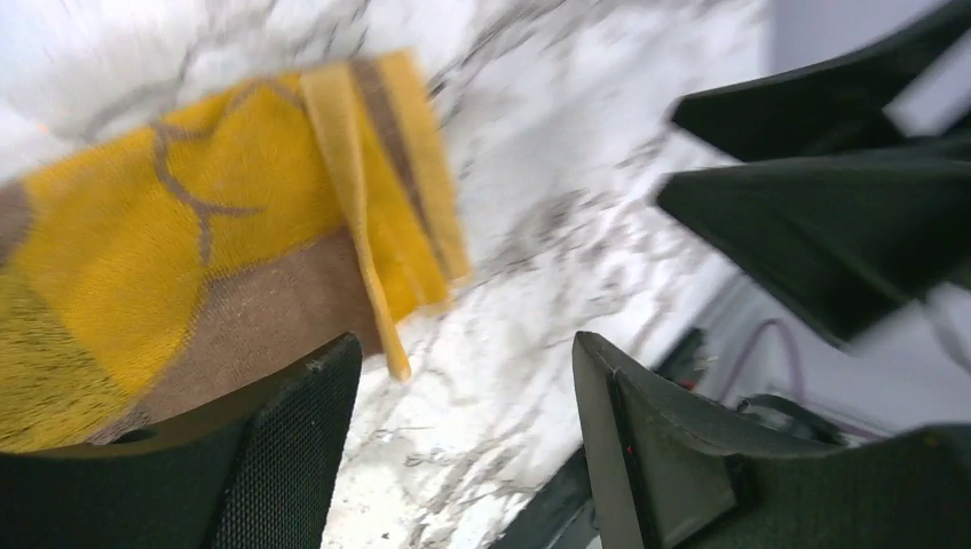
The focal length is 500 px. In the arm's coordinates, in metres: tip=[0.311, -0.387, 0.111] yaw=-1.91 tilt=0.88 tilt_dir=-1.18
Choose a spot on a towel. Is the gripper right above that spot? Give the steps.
Towel: pixel (244, 233)
Where the gripper would land: (336, 276)
Error right in the image ≈ -0.035 m
Error up in the image ≈ 0.024 m
Image right, in the arm's axes = (cos(yaw), sin(yaw)) = (cos(-1.91), sin(-1.91)) = (-0.333, -0.943)
Image up, in the arm's axes = (-sin(yaw), cos(yaw)) = (0.943, -0.333)
Move = error right * image right + error up * image up = -0.035 * (-0.333, -0.943) + 0.024 * (0.943, -0.333) = (0.034, 0.025) m
Goal = tip + move = (0.311, -0.387) + (0.034, 0.025) = (0.345, -0.362) m
Distance to move = sqrt(0.034^2 + 0.025^2) = 0.042 m
Lined up (within 0.02 m)? 0.042 >= 0.02, so no
